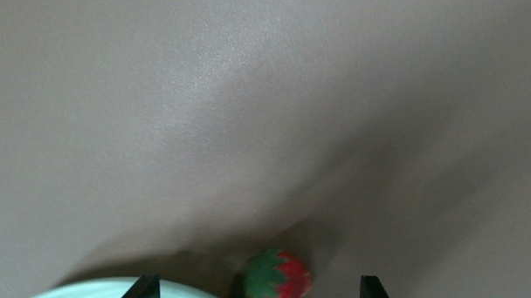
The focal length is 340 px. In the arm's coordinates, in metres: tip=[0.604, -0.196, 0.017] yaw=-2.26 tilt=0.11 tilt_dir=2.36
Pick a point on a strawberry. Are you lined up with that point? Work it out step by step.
Strawberry: at (278, 278)
Spot straight below the gripper: (260, 283)
Error right in the picture ≈ 0.009 m
Error up in the picture ≈ 0.003 m
Picture right, in the arm's axes = (cos(yaw), sin(yaw)) = (cos(-2.26), sin(-2.26)) = (-0.636, -0.772)
Picture up, in the arm's axes = (-sin(yaw), cos(yaw)) = (0.772, -0.636)
Move = error right · picture right + error up · picture up = 0.009 · (-0.636, -0.772) + 0.003 · (0.772, -0.636) = (-0.003, -0.009) m
New position = tip + move = (0.604, -0.196) + (-0.003, -0.009) = (0.601, -0.205) m
Distance to move = √((-0.003)² + (-0.009)²) = 0.009 m
Lined up (within 0.02 m)? 0.009 < 0.02, so yes
